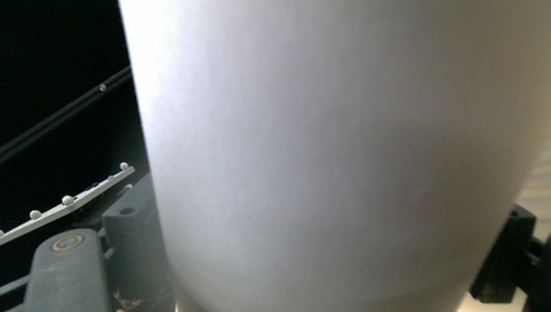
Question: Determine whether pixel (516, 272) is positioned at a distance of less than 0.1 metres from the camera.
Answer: yep

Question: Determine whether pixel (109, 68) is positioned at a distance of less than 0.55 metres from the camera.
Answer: nope

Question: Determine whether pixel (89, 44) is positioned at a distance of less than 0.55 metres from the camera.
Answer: nope

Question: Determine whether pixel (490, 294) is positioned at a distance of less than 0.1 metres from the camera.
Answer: yep

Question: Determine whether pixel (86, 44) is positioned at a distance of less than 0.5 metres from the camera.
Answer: nope

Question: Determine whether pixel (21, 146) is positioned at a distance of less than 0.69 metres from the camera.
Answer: nope

